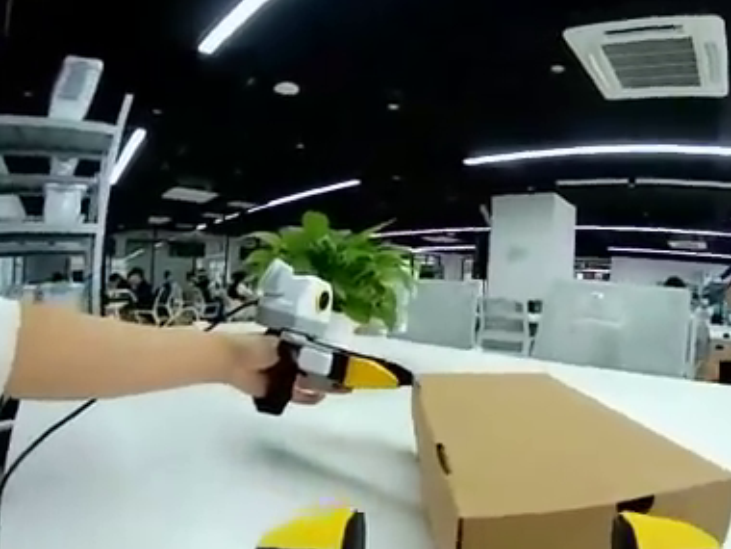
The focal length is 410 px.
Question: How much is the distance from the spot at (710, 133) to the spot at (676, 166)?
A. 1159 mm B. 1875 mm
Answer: A.

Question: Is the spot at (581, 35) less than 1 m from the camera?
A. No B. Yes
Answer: A.

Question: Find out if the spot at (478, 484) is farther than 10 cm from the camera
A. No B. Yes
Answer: B.

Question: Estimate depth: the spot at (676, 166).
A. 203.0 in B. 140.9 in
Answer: B.

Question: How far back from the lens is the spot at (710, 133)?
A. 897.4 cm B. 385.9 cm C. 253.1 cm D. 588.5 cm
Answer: C.

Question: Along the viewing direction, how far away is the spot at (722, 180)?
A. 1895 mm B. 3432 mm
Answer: B.

